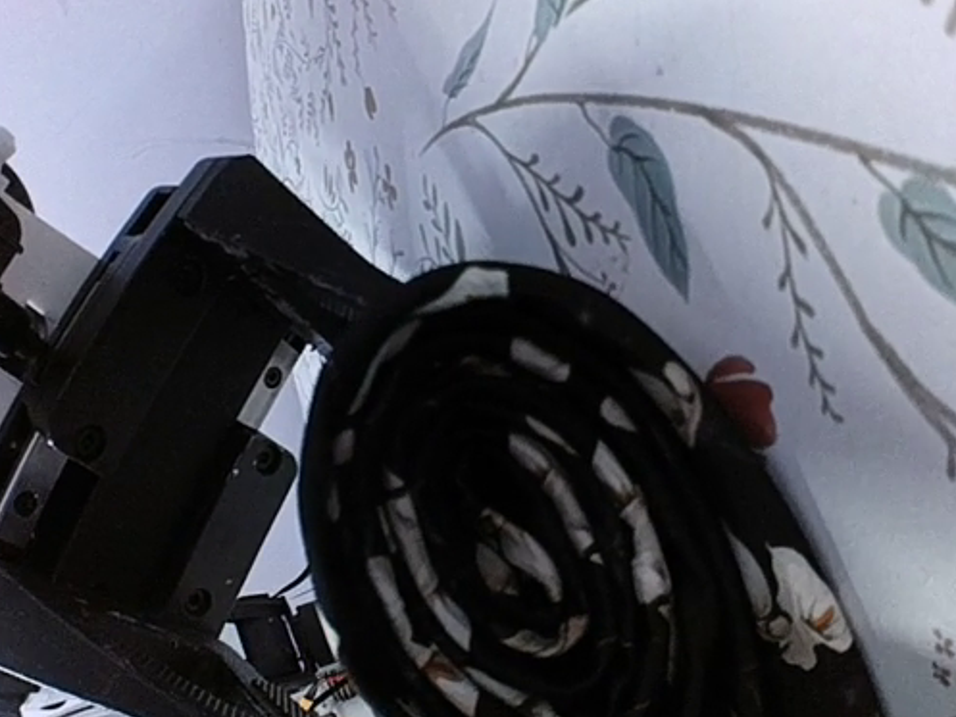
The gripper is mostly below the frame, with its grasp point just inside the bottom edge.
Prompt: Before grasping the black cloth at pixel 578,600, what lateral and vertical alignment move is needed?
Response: Left: 0.0 inches, up: 0.8 inches.

